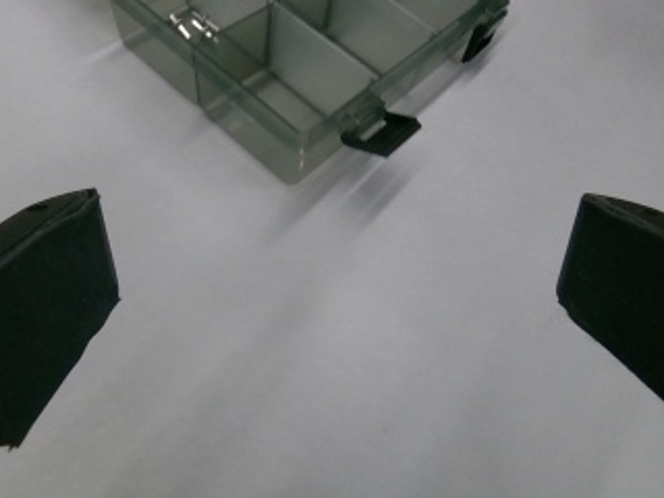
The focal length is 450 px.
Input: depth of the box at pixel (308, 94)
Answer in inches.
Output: I'd estimate 9.2 in.
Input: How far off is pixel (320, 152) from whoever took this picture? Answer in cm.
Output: Estimated at 20.1 cm.
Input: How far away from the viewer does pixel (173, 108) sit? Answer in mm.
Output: I'd say 222 mm.
